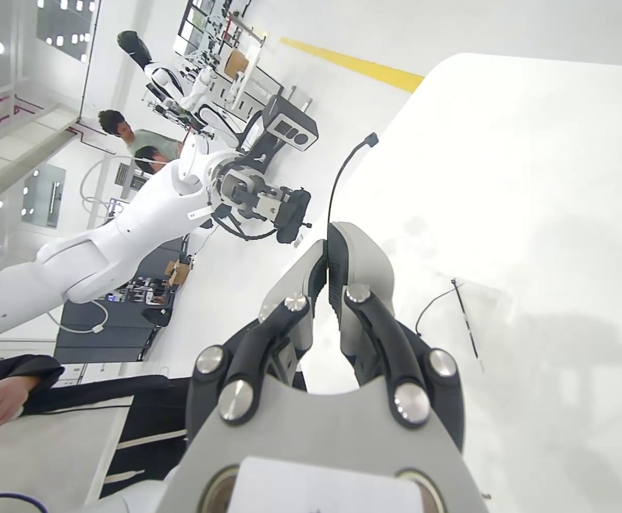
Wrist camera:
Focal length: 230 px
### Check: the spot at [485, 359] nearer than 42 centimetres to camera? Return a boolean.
true

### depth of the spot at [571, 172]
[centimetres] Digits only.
21.3

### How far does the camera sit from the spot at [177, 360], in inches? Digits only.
143.5

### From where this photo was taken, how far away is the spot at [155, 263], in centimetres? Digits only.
480.1

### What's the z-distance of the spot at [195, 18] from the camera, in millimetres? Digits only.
4627

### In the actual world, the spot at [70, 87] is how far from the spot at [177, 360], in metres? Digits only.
5.906

